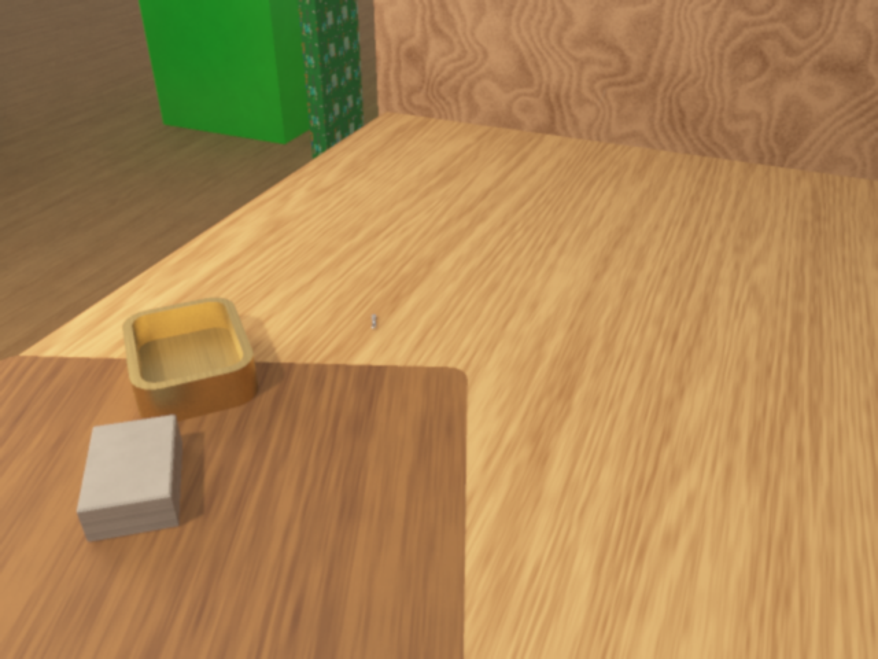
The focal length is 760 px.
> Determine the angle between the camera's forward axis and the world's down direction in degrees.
56
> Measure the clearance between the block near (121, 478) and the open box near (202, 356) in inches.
1
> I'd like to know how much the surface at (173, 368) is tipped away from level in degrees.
0
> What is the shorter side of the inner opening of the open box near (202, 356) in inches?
3
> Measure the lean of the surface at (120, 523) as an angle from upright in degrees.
0
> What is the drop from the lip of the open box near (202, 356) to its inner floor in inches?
1
